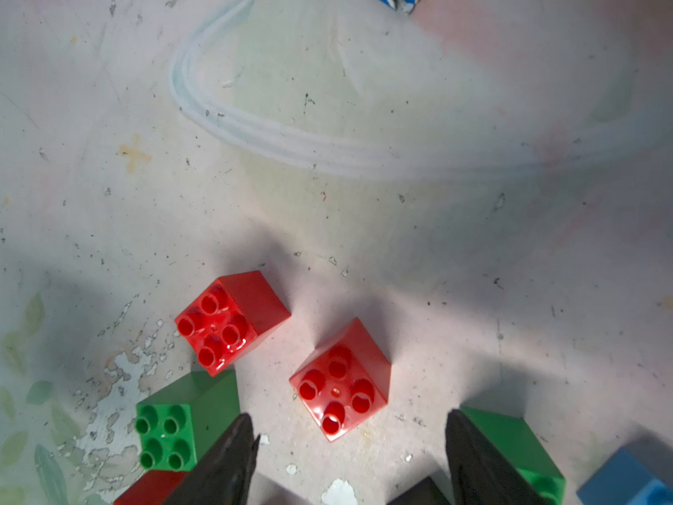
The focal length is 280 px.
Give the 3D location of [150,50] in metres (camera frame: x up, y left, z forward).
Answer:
(0.123, 0.122, 0.194)

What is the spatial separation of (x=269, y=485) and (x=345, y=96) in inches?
8.76

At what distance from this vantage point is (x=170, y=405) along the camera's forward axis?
0.14m

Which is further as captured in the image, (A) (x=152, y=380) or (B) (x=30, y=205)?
(B) (x=30, y=205)

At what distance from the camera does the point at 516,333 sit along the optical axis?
14.3 centimetres

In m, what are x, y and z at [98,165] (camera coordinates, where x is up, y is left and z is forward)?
(0.056, 0.165, 0.204)

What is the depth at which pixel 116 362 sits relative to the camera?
20.1 cm

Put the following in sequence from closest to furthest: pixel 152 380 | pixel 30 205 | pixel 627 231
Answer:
pixel 627 231
pixel 152 380
pixel 30 205

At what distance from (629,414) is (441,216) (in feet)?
0.41

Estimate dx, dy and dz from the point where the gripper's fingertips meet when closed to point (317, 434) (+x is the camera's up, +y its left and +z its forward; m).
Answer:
(-0.048, 0.014, 0.073)

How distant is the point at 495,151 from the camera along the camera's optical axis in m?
0.15

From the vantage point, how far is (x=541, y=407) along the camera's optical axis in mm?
140

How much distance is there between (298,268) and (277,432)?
0.313 ft

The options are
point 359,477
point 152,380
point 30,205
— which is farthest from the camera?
point 30,205

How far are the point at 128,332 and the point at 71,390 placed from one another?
65 millimetres

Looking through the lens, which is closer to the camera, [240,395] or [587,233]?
[587,233]

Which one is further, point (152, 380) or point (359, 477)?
point (152, 380)

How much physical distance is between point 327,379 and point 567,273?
0.13 metres

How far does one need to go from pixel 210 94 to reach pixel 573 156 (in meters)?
0.21

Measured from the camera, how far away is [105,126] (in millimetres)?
202

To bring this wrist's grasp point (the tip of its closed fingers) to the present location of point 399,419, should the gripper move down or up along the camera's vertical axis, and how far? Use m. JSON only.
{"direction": "down", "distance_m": 0.034}

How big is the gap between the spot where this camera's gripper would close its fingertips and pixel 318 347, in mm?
62

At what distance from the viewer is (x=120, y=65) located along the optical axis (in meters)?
0.20

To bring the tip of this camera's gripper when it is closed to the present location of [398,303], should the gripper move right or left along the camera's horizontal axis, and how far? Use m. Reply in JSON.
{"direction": "right", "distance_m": 0.031}

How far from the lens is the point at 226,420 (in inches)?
6.44

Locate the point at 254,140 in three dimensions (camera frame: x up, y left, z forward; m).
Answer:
(0.063, 0.049, 0.176)

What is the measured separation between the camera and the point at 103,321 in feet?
0.67
